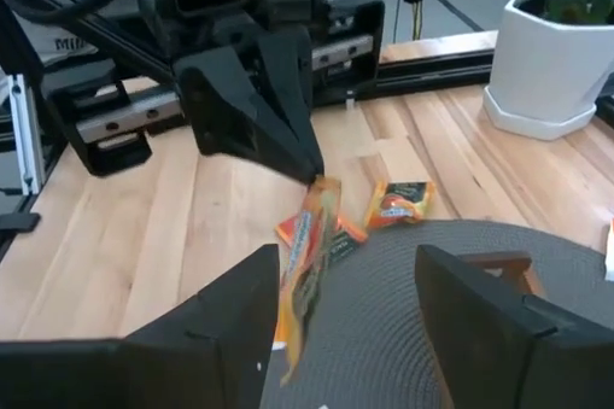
> Give the along-axis distance from the fingertip plane to the orange tea bag seen at (399, 203). (in inches)
around 10.9 inches
> Should the hand be moved left or right to match up with the orange tea bag seen at (399, 203)?
right
